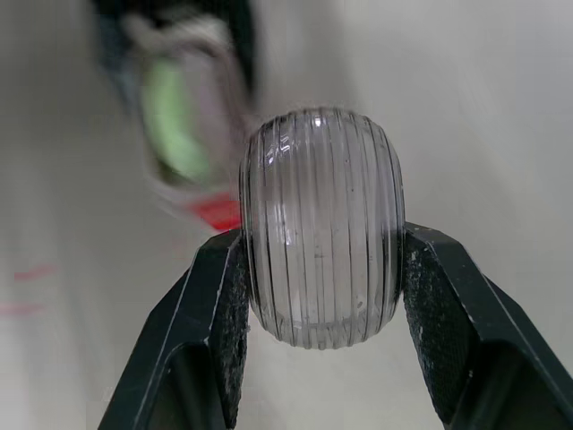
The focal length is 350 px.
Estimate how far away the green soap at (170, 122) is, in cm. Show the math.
Actual span: about 1.9 cm
Edge pixels: (147, 129), (192, 116)
Apparent span = sqrt((192 - 147)^2 + (129 - 116)^2) = 47 px
Distance from the camera = focal length * actual span / apparent span = 350 * 1.9 / 47 = 14.1 cm
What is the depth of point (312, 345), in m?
0.091
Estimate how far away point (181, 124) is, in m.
0.137
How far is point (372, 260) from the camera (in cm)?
8.6
